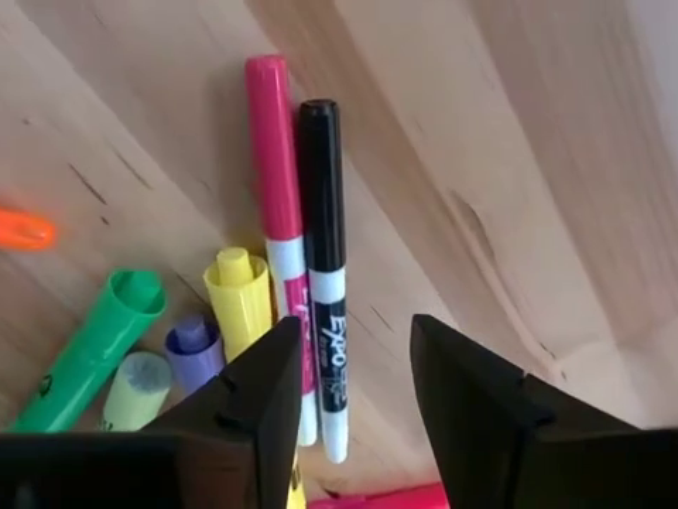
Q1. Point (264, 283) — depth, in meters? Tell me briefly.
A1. Point (264, 283) is at a depth of 0.136 meters.

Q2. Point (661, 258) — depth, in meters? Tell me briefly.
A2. Point (661, 258) is at a depth of 0.159 meters.

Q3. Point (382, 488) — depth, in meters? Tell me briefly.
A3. Point (382, 488) is at a depth of 0.208 meters.

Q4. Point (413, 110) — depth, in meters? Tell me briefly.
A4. Point (413, 110) is at a depth of 0.125 meters.

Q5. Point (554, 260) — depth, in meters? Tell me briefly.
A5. Point (554, 260) is at a depth of 0.155 meters.

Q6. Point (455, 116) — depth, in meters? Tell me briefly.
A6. Point (455, 116) is at a depth of 0.127 meters.

